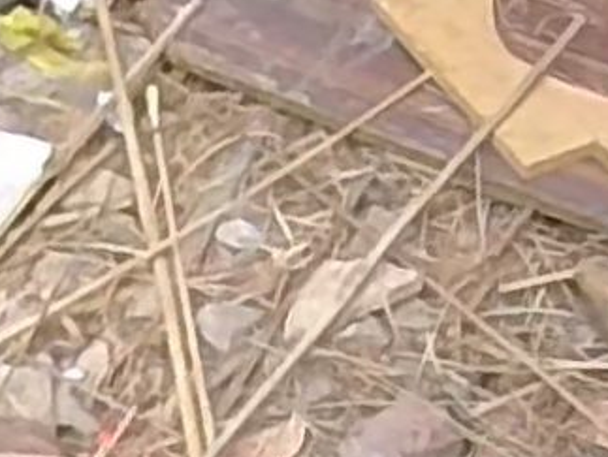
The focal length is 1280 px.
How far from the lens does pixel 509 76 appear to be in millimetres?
1173

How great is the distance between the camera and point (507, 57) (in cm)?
118.4

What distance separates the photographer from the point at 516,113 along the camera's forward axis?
113.3 centimetres

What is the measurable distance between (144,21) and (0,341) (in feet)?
1.405

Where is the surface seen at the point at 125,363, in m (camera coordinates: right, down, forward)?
(-0.142, 0.110, 1.051)

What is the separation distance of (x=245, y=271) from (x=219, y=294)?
0.107ft

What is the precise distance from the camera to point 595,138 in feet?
3.636

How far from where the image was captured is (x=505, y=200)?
1.110 m

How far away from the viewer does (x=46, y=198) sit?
1.166 m

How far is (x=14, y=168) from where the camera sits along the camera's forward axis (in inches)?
47.03

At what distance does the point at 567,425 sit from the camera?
99.6 cm

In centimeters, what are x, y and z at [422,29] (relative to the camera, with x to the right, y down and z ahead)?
(11.5, -19.2, 123.8)

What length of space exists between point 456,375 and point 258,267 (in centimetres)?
19.6

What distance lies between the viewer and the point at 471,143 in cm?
112.5

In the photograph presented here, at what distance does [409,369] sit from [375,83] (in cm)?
31.6

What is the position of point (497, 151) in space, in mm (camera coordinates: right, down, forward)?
(169, -68, 1110)

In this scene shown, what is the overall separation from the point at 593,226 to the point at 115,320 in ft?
1.341

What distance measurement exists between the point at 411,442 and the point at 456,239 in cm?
23.3
